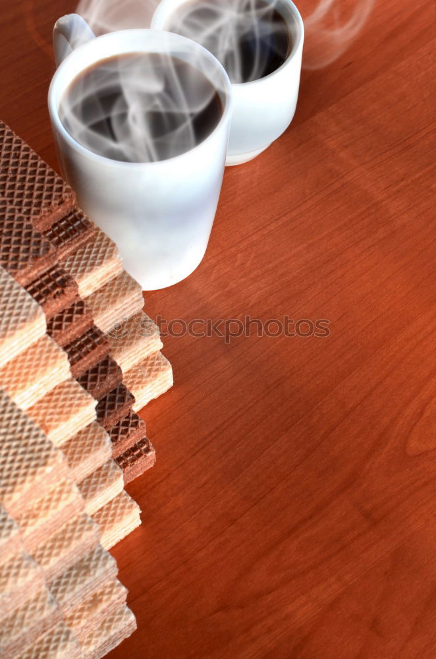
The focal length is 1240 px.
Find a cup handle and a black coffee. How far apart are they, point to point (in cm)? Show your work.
Cup handle: at (70, 35), depth ≈ 56.7 cm
Black coffee: at (141, 107), depth ≈ 55.7 cm
Offset across the image ≈ 4.8 cm
Depth offset = 56.7 - 55.7 = 1.0 cm
Distance = √(offset across the image² + depth offset²) = √(4.8² + 1.0²) = 4.9 cm
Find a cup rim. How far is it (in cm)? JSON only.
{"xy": [121, 162], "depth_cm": 51.7}
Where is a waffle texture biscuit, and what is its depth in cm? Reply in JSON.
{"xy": [49, 514], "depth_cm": 45.5}
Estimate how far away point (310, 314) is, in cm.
60.4
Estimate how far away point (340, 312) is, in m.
0.604
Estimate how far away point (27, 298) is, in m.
0.459
